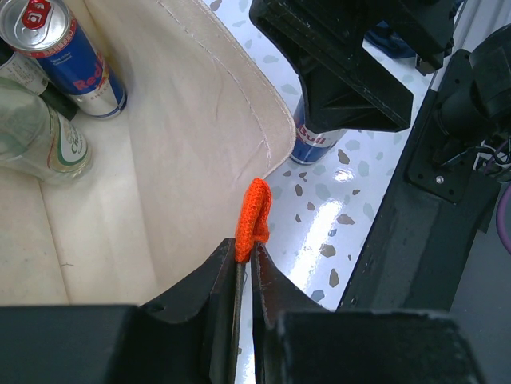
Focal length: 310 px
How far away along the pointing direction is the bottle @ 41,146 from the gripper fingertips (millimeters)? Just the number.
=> 120
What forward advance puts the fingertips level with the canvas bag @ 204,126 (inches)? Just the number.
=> 4.2
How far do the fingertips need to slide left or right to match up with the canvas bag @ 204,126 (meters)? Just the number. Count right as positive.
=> -0.032
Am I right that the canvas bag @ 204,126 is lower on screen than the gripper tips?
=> no
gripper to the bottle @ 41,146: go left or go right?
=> left
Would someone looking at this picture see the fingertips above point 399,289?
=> yes
